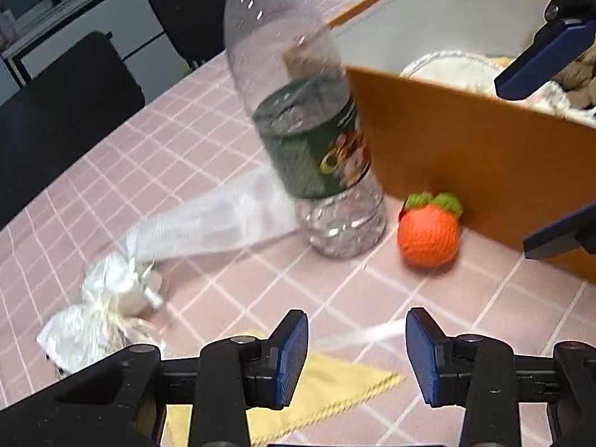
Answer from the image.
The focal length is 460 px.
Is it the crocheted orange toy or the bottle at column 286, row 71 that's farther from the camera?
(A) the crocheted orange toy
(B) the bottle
(A) the crocheted orange toy
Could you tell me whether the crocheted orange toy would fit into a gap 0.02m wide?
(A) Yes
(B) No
(B) No
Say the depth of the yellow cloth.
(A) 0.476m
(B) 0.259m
(B) 0.259m
